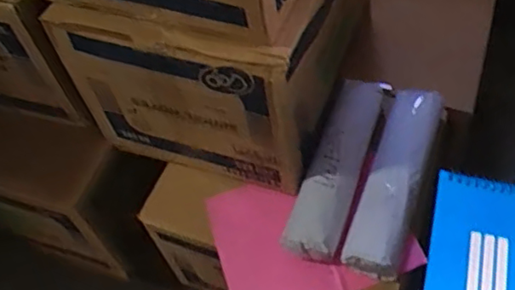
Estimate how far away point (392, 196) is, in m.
0.871
